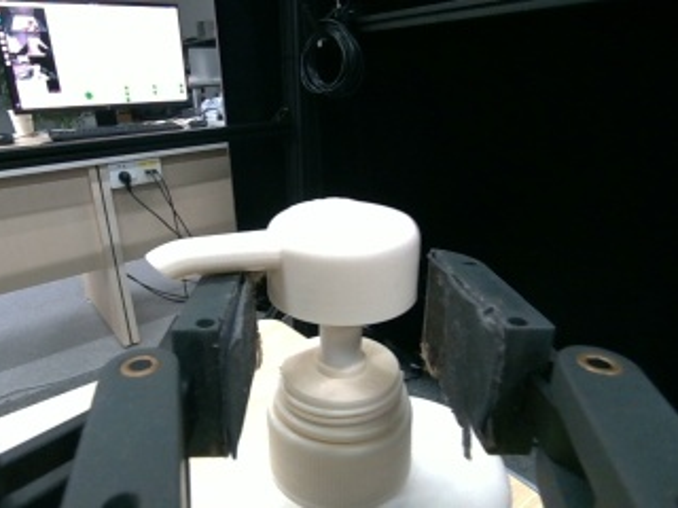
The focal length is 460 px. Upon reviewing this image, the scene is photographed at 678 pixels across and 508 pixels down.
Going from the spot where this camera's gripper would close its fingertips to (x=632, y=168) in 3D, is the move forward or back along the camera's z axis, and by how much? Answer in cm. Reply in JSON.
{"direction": "forward", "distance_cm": 74.6}

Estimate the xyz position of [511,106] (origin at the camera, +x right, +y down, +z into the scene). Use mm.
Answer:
(356, -306, 979)

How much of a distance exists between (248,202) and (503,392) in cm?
134.1

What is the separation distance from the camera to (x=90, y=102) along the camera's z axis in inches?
63.55

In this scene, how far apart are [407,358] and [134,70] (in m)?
1.432

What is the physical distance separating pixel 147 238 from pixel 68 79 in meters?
0.629

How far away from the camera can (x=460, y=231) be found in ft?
3.764

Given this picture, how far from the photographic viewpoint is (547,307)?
1054 mm

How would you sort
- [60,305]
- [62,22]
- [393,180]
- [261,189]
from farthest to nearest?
[60,305]
[62,22]
[261,189]
[393,180]

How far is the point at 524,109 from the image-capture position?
963 mm

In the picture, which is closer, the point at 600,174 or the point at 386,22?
the point at 600,174

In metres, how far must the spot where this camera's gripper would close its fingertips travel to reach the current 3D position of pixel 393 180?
1.147

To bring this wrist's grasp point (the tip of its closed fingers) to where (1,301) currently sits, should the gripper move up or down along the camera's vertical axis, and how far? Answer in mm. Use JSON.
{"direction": "down", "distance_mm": 210}

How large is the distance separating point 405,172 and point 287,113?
0.377 metres

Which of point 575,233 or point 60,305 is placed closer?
point 575,233

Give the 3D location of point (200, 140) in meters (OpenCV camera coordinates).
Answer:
(-0.355, -0.289, 1.150)

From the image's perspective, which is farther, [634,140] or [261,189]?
[261,189]

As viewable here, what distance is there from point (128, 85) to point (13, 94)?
378 millimetres

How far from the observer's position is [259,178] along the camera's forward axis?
4.429 ft

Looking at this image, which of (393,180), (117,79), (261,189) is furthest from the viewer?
(117,79)

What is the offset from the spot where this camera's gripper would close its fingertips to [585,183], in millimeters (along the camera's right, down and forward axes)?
(474, -145, 808)

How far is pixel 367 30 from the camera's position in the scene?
1135 millimetres

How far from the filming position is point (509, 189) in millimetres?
1030

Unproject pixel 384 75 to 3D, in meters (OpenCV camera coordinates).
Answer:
(0.111, -0.445, 1.153)

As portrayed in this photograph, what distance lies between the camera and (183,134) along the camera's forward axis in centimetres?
111.5

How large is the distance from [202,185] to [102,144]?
68.6 centimetres

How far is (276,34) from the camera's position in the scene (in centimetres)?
122.6
